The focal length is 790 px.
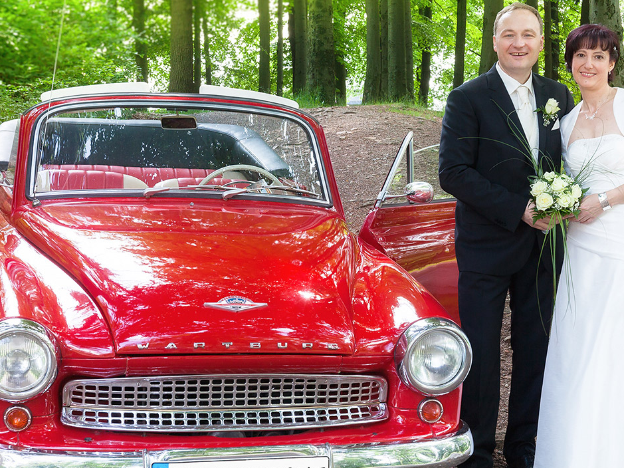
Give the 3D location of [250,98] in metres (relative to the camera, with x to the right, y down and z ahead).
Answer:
(-0.33, -0.72, 4.24)

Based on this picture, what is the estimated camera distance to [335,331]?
2725 millimetres

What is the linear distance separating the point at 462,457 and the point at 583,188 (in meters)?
1.35

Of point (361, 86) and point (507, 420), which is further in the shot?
point (361, 86)

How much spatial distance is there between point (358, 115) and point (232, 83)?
612 inches

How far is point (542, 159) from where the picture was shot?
11.5 ft

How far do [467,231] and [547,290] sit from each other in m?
0.46

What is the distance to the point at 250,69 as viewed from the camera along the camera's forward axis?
1121 inches

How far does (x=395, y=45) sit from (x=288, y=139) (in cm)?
1245

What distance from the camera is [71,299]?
8.88 feet

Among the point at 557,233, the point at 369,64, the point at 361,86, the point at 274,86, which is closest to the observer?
the point at 557,233

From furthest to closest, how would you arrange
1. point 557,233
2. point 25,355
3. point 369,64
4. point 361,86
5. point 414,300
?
point 361,86 > point 369,64 > point 557,233 > point 414,300 > point 25,355

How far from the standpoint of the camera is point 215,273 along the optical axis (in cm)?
291

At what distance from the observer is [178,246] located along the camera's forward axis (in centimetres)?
312

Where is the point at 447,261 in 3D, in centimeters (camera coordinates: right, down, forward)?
(72, 15, 417)

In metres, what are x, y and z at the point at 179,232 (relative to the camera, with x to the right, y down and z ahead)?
(-0.55, -0.01, 3.28)

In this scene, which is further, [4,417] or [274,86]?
[274,86]

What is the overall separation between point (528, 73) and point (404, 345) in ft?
5.08

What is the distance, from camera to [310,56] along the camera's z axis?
15489mm

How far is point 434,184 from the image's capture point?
5527mm

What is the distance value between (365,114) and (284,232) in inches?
411

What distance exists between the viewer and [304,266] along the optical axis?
10.2 feet

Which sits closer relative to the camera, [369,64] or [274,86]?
[369,64]
